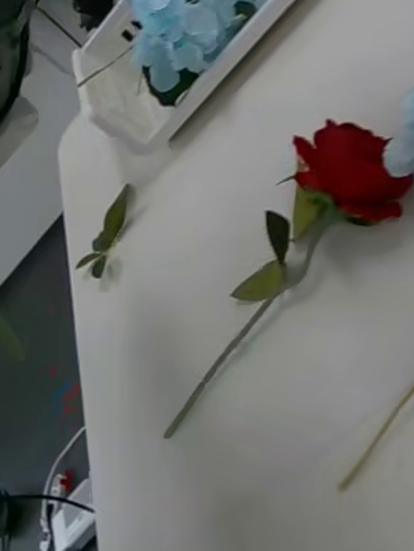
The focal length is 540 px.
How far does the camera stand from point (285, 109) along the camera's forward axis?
569 millimetres

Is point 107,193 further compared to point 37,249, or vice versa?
point 37,249

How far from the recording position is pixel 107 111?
27.64 inches

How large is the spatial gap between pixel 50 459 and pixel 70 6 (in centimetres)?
184.1

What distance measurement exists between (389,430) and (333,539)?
7.4cm

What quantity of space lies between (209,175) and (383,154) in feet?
0.897

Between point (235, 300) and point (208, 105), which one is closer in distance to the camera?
point (235, 300)

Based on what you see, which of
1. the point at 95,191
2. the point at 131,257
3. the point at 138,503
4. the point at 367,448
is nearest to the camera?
the point at 367,448

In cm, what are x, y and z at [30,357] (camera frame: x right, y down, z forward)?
(-79.4, 37.0, 242.7)

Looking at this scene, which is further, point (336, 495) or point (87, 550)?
point (87, 550)

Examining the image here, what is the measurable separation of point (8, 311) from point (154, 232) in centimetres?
240.7

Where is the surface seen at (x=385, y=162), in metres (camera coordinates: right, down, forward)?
(0.120, -0.076, 0.365)

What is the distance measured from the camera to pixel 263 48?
2.151 feet

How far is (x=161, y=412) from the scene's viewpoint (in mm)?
508

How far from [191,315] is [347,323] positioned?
176 millimetres

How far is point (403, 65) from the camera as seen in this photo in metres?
0.471

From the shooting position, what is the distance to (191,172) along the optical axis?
2.137 feet

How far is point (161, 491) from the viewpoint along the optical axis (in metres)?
0.468

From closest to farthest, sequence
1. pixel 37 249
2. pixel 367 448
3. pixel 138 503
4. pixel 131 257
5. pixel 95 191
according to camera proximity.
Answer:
pixel 367 448 → pixel 138 503 → pixel 131 257 → pixel 95 191 → pixel 37 249

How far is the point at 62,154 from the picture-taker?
103.9 centimetres

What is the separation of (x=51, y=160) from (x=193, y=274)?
2291 millimetres

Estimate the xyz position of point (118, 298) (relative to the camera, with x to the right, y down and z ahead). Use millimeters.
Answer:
(-106, 27, 649)

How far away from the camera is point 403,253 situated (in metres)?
0.395
